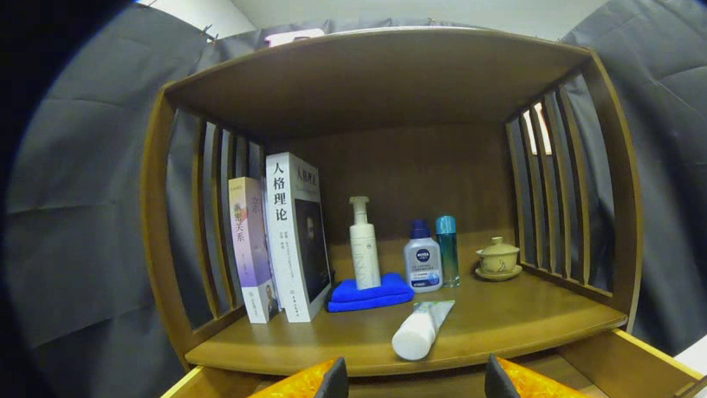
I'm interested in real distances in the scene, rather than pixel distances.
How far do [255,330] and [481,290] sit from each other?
352 millimetres

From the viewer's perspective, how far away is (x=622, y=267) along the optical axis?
20.0 centimetres

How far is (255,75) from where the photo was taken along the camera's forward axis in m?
0.330

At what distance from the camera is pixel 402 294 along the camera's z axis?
0.395 metres

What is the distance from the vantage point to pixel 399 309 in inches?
14.29

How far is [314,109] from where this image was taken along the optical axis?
47.8 cm

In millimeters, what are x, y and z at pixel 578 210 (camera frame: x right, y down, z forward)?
(297, 3, 295)

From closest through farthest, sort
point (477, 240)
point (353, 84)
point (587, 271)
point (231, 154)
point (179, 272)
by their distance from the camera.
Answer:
point (587, 271), point (353, 84), point (231, 154), point (477, 240), point (179, 272)

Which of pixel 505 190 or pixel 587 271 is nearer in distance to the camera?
pixel 587 271

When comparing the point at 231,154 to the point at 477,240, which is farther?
the point at 477,240

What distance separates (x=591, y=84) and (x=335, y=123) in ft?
1.470

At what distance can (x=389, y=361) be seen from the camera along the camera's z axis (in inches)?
8.66

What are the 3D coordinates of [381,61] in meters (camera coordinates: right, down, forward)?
(0.024, -0.210, 0.333)

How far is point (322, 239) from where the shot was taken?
50.9 cm

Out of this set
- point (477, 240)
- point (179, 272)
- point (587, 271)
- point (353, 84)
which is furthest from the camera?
point (179, 272)

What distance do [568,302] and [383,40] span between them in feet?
1.458

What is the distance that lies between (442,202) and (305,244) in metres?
0.305

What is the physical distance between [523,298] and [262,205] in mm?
430

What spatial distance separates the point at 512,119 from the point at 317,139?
16.47 inches

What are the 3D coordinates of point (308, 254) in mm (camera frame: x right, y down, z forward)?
(-70, 91, 415)

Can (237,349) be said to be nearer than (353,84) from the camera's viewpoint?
Yes

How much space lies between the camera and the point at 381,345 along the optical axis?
0.257 meters

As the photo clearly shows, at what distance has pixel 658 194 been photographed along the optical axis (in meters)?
0.563
